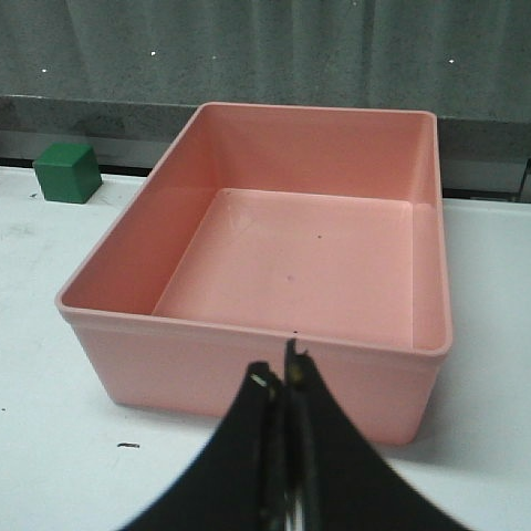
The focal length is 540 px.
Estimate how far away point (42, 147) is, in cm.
67.0
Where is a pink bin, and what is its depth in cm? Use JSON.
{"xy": [281, 224], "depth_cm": 56.8}
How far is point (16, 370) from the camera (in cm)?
43.2
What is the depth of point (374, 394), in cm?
32.9
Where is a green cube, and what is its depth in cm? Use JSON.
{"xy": [68, 170], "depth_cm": 59.4}
